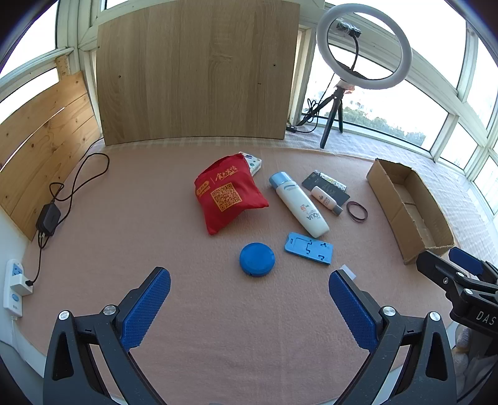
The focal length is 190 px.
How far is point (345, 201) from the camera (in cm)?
35.7
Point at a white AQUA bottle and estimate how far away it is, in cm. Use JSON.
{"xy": [299, 204], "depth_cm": 31.5}
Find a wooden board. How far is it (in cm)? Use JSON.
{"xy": [196, 72], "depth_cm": 36.3}
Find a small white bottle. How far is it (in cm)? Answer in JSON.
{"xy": [327, 200], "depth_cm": 34.1}
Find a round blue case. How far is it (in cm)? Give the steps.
Position in the image: (257, 259)
Opposite edges: (239, 259), (275, 259)
Span in the image = 275 − 239 = 36 px
Real span ≈ 5.1 cm
Depth = focal length × real span / span in the image = 190 × 5.1 / 36 = 26.9 cm
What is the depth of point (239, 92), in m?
0.412
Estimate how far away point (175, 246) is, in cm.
27.5
